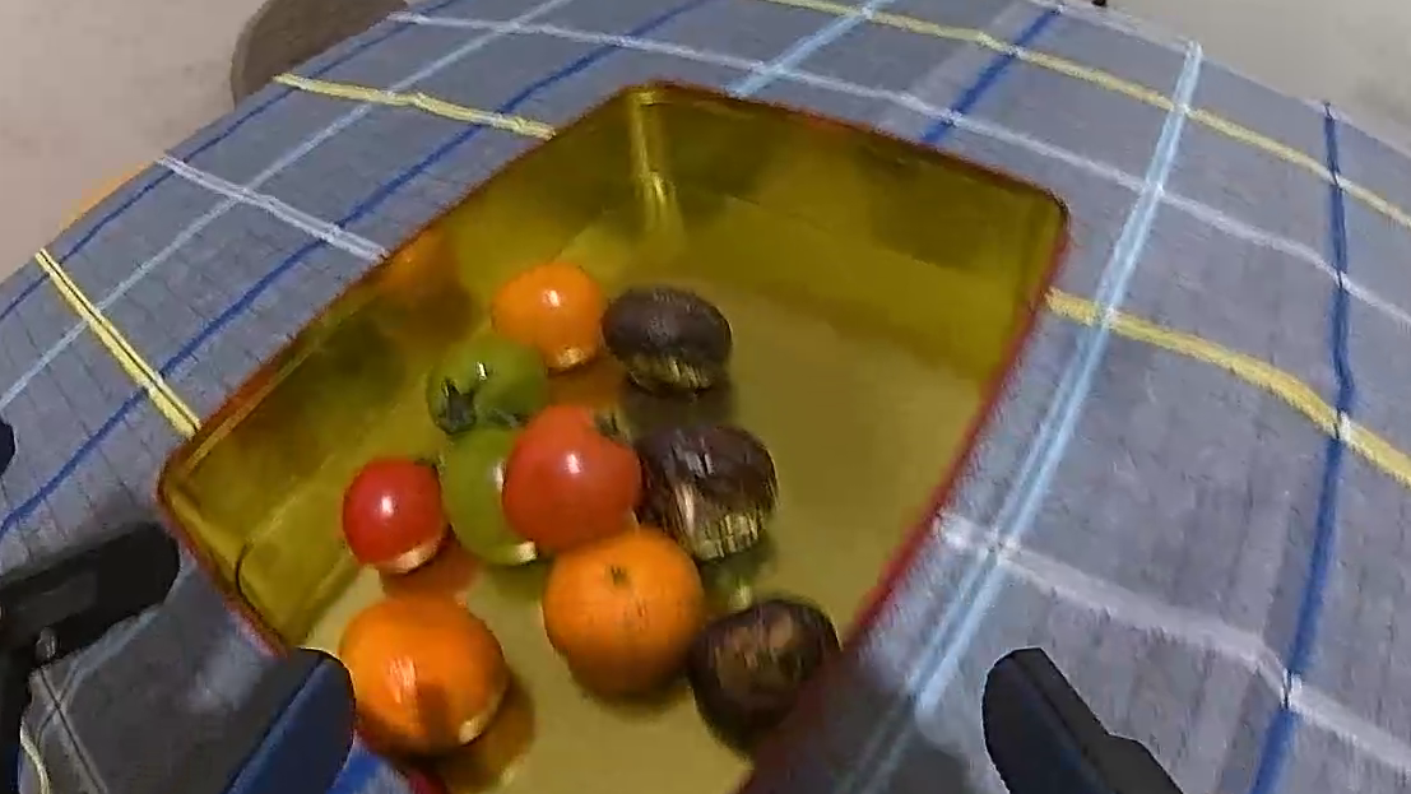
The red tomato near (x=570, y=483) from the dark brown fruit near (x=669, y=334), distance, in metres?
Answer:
0.072 metres
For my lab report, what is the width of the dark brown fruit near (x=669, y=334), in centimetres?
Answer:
3.8 centimetres
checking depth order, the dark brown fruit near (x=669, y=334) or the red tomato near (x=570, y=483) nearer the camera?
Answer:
The red tomato
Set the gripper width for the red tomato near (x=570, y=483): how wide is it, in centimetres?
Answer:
3.0 centimetres
